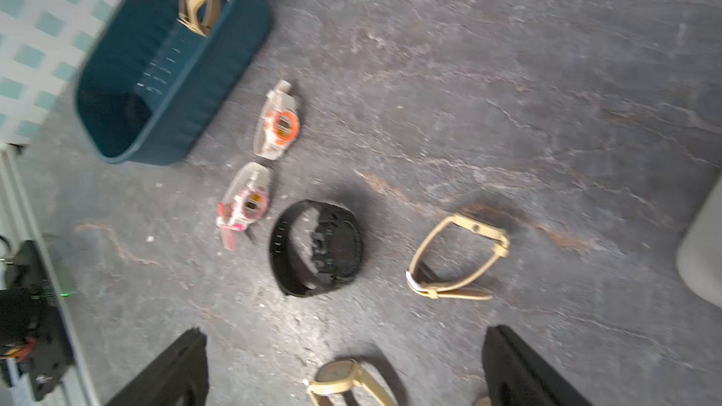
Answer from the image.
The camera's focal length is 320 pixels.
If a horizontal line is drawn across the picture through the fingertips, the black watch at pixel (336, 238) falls above it.
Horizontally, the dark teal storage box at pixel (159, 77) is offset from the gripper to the left.
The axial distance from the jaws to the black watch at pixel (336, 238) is 0.128 m.
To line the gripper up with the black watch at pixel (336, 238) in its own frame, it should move 0.007 m to the left and 0.058 m down.
